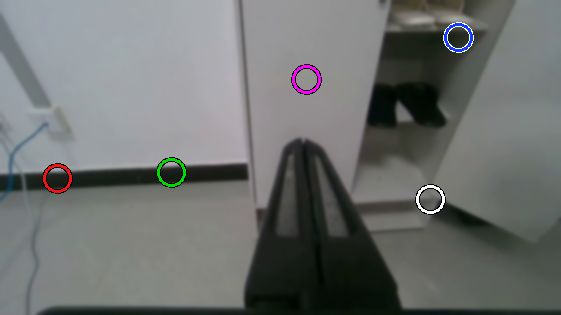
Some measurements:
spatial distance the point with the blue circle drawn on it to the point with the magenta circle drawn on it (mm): 416
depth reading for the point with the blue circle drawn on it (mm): 680
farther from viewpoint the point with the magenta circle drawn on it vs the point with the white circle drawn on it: point with the white circle drawn on it
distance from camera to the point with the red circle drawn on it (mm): 988
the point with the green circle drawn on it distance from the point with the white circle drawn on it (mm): 832
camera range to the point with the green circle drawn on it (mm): 1000
